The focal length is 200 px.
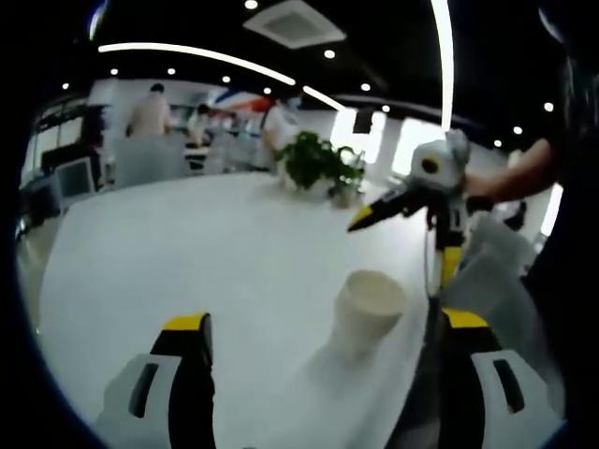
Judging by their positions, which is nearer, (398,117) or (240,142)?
(240,142)

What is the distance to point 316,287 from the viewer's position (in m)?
0.361

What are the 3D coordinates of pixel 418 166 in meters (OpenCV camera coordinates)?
(0.134, -0.085, 0.234)

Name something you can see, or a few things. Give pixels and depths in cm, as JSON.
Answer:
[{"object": "big white table", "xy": [187, 253], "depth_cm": 35.6}, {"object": "white paper cup", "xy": [367, 313], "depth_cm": 17.1}, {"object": "green plant", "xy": [318, 161], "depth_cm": 77.0}]

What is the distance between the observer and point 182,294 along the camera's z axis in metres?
0.257

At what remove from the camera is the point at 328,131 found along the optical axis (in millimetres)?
5414

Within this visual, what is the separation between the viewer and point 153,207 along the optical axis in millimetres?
506

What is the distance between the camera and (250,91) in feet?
14.483

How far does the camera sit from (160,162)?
755 millimetres

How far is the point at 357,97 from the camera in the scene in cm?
444.8

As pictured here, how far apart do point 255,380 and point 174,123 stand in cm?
516.3

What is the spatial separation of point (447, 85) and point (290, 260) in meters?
3.233

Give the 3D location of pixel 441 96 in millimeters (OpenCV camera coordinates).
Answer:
(2526, -2746, 2840)

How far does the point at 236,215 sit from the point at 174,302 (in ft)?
1.247

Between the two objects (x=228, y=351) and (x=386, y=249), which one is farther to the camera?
(x=386, y=249)

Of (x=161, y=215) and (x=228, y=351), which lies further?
(x=161, y=215)

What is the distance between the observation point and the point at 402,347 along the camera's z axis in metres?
0.251

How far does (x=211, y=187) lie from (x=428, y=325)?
94.6cm
